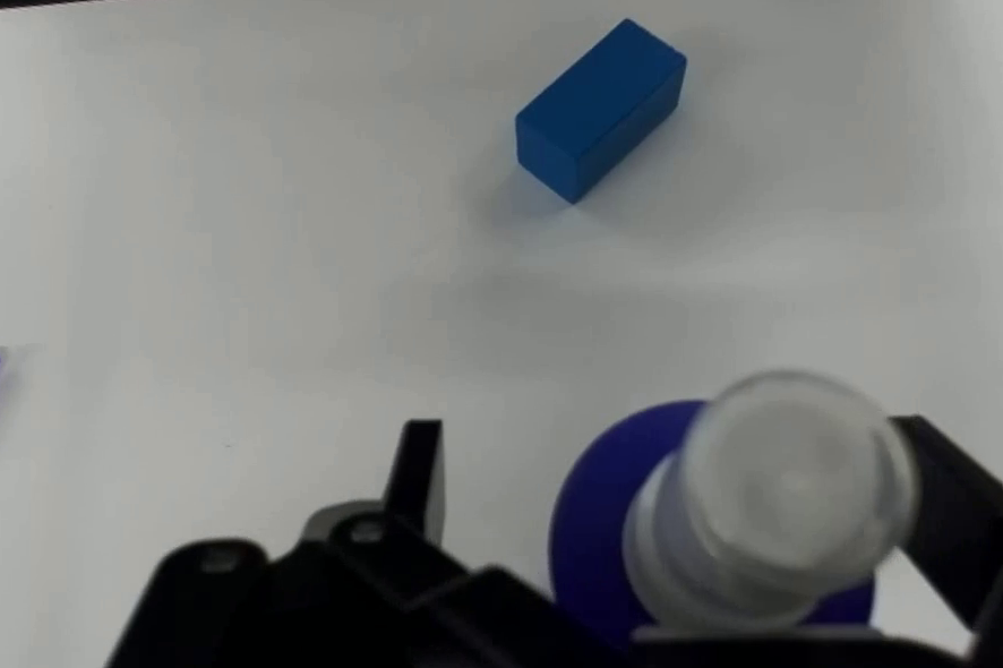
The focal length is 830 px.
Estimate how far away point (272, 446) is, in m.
0.29
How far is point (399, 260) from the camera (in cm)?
31.0
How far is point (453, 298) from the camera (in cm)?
30.3
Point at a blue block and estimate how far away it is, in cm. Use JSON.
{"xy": [605, 104], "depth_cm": 29.6}
